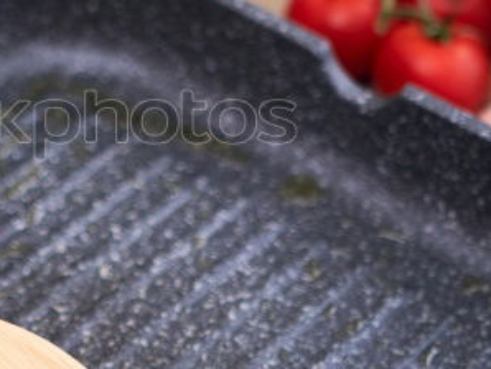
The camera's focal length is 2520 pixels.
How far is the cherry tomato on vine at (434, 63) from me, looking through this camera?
The z-distance from the camera to the cherry tomato on vine at (434, 63) is 83 cm.
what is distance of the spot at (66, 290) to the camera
Relative to the camera, the spot at (66, 290) sits at a depth of 78 cm.
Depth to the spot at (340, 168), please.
The distance between the lens and the spot at (340, 168) is 81 cm.
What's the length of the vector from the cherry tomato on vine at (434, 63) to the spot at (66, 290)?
The straight-line distance between the cherry tomato on vine at (434, 63) and the spot at (66, 290) is 15 cm.
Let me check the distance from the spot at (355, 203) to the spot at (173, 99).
Straight-line distance, the spot at (355, 203) to the spot at (173, 99): 8 cm.
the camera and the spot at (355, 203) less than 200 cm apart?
yes
